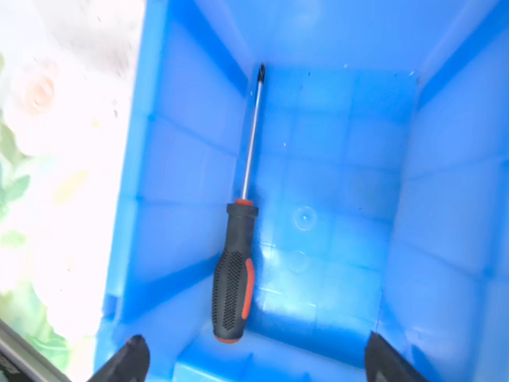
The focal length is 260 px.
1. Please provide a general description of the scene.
A blue container holding a single screwdriver with a black and red handle is viewed from above. The container rests on a pale surface decorated with a floral pattern. Dark gripper fingertips are visible along the lower edge of the view.
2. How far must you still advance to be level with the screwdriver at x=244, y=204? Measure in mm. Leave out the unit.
110
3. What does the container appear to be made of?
Smooth, rigid plastic.
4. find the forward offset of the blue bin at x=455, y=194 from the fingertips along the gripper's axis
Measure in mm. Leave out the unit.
38
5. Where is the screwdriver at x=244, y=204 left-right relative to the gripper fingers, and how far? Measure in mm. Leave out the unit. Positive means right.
-7
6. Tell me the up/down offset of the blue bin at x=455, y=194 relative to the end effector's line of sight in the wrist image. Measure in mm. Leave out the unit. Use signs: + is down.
-37
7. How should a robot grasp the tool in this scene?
It should close its fingers across the sides of the thick handle and lift the tool straight up.
